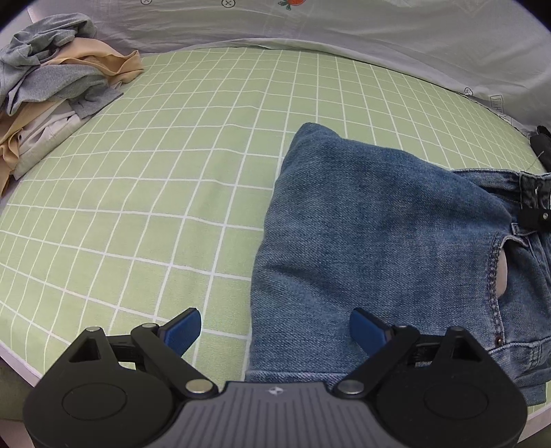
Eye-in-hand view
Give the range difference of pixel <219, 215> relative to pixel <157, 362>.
About 0.153 m.
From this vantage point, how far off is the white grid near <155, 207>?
About 0.226 m.
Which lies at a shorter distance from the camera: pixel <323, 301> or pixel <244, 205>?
Pixel <323, 301>.
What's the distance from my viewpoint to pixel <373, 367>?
About 0.069 m.
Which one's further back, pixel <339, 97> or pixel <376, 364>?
Pixel <339, 97>.
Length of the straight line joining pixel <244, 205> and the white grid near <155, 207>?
About 0.086 m.
